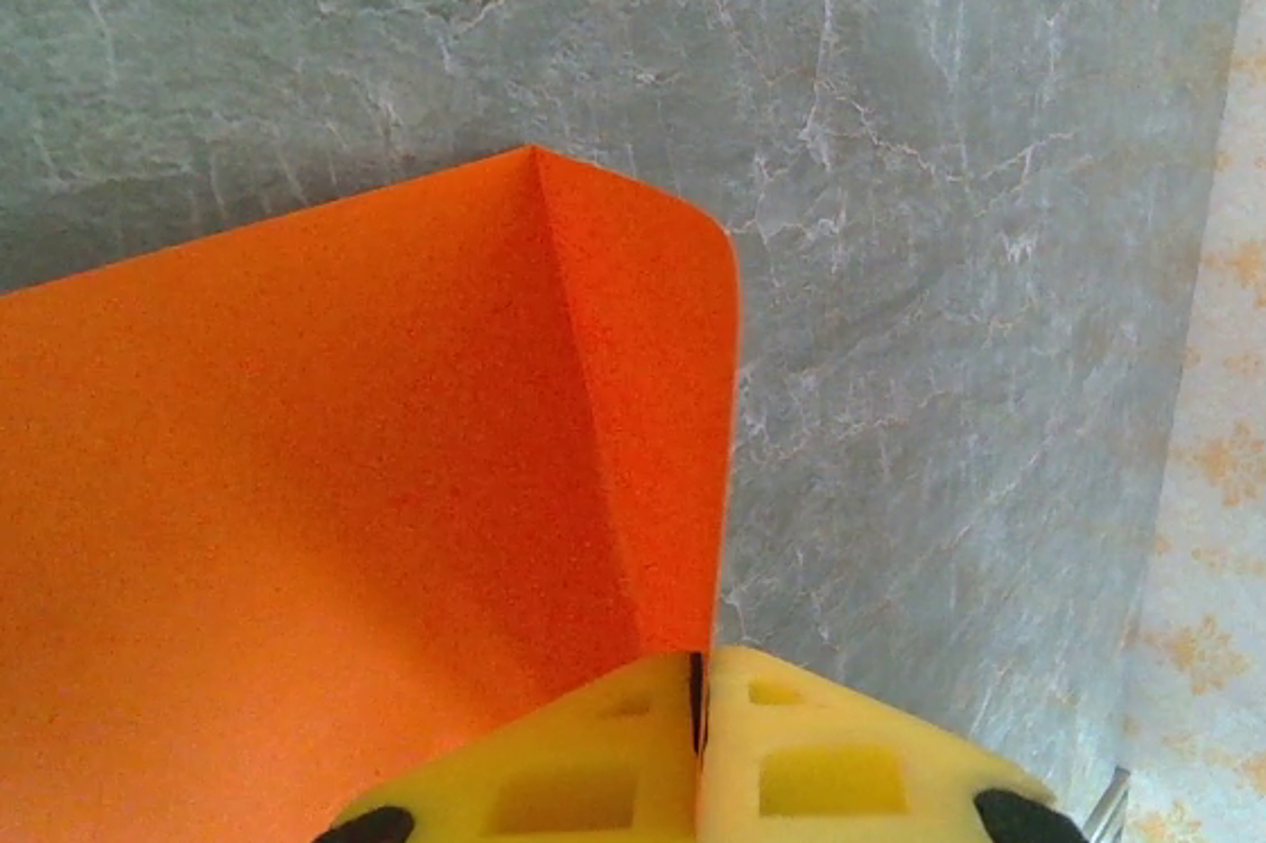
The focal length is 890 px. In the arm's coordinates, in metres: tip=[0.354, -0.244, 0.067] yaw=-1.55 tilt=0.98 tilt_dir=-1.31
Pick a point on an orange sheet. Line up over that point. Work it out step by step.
Orange sheet: at (362, 473)
Spot straight below the gripper: (437, 574)
Gap right in the image: about -0.009 m
Gap up in the image: about 0.017 m
Image right, in the arm's axes = (cos(yaw), sin(yaw)) = (cos(-1.55), sin(-1.55)) = (0.021, -1.000)
Image up, in the arm's axes = (-sin(yaw), cos(yaw)) = (1.000, 0.021)
Move = gap right * image right + gap up * image up = -0.009 * (0.021, -1.000) + 0.017 * (1.000, 0.021) = (0.017, 0.009) m
Target = tip + move = (0.354, -0.244) + (0.017, 0.009) = (0.371, -0.235) m
Distance to move = sqrt(0.017^2 + 0.009^2) = 0.019 m
Lined up already (within 0.02 m)? 0.019 < 0.02, so yes
